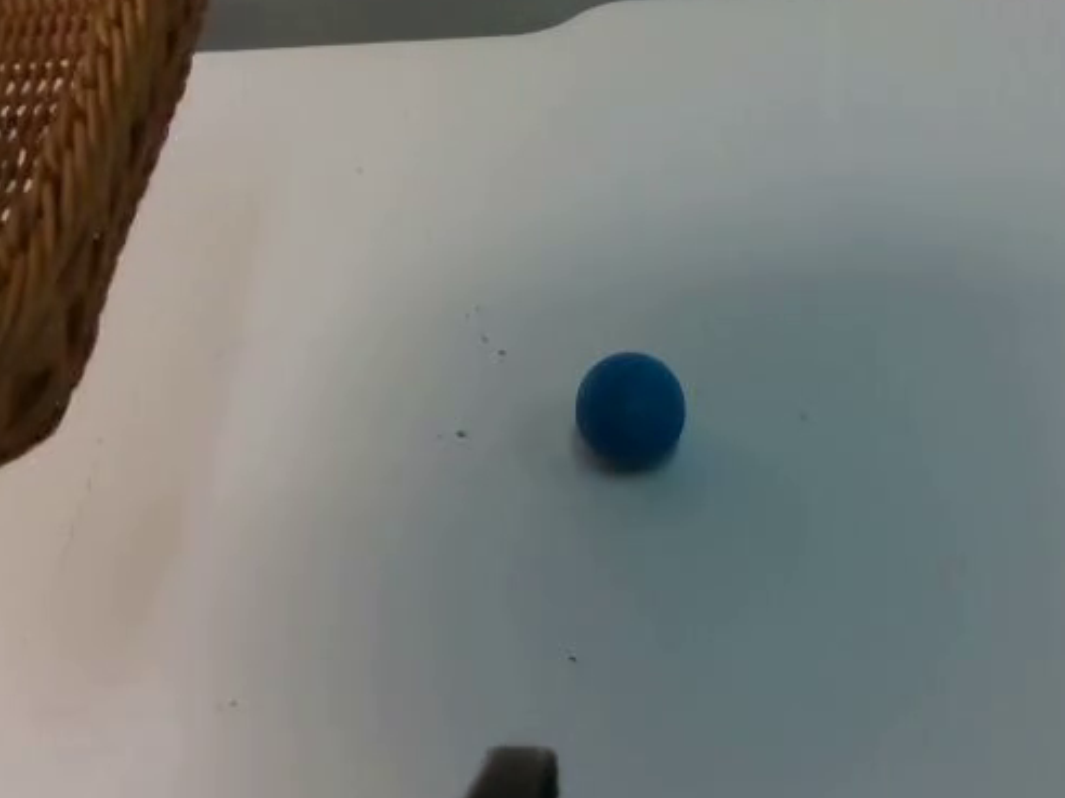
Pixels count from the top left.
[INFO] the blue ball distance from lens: 463 millimeters
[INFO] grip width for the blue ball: 39 millimeters
